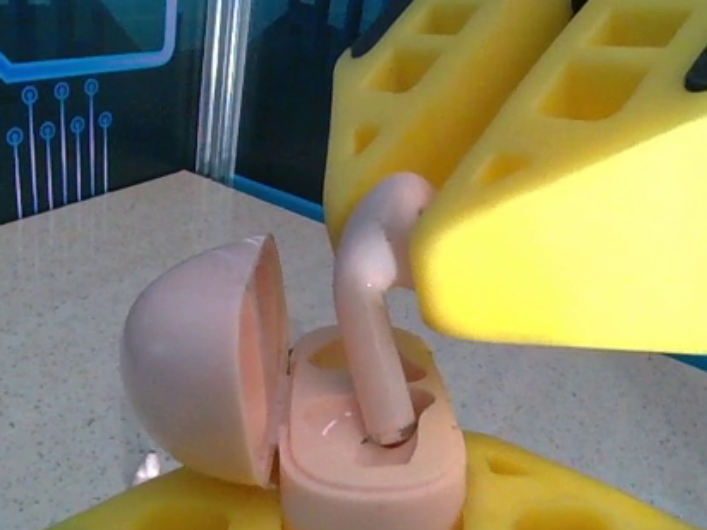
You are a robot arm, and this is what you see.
Prompt: depth of the pale pink earbud located at (374, 316)
Give it in m. No need to be exact.
Response: 0.07 m

Prompt: Relative to the camera, is pixel (352, 172) nearer than the pale pink charging case located at (369, 503)?
Response: no

Prompt: how far between the pale pink charging case located at (369, 503) and the pale pink earbud located at (374, 316)
Give it in m. No need to be exact.
Response: 0.02 m

Prompt: how far between pixel (362, 203) and pixel (424, 463)
Give it in m. No need to be exact.
Response: 0.03 m

Prompt: How much distance separates the camera from pixel (424, 463)? Give it in m. No need to be exact.
Response: 0.07 m

Prompt: how far between pixel (642, 167) and pixel (398, 438)
Give it in m. No need to be exact.
Response: 0.04 m

